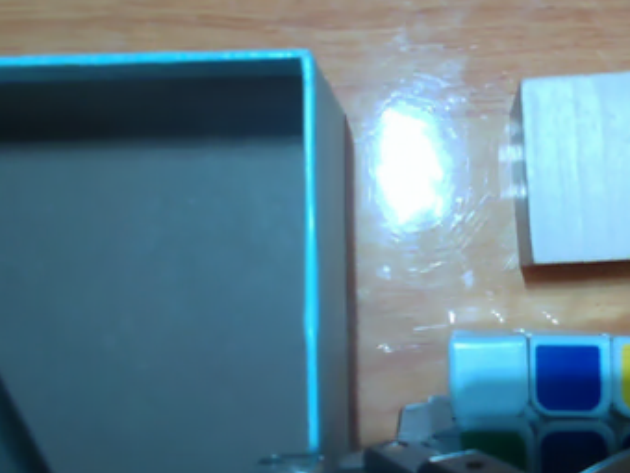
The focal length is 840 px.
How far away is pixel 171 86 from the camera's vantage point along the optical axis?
224 mm

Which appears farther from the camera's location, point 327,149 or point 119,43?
point 119,43

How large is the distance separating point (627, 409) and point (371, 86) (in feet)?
0.476

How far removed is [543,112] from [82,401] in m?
0.170

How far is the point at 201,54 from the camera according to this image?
0.202m

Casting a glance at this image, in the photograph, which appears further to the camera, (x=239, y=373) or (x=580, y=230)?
(x=239, y=373)

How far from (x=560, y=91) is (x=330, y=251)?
7.4 cm

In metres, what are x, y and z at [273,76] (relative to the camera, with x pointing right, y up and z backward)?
(-0.010, 0.040, -0.215)

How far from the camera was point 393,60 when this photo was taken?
273mm

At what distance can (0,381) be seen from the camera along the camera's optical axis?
28.2cm

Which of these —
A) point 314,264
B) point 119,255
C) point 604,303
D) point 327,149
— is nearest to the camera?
point 314,264

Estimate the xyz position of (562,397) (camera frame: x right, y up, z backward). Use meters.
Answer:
(0.050, -0.033, -0.166)

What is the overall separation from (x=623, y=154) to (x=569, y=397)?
0.077 metres

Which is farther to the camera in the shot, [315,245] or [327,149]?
[327,149]

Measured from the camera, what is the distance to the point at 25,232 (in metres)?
0.284

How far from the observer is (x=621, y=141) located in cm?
21.2

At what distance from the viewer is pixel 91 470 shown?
0.277 meters

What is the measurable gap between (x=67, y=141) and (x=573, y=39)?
0.167 m

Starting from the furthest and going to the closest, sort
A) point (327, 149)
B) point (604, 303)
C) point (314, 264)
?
point (604, 303), point (327, 149), point (314, 264)

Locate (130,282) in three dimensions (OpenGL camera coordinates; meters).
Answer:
(-0.058, -0.015, -0.279)

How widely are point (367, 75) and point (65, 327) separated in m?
0.126

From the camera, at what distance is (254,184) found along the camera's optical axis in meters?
0.275

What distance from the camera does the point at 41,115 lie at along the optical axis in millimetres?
260
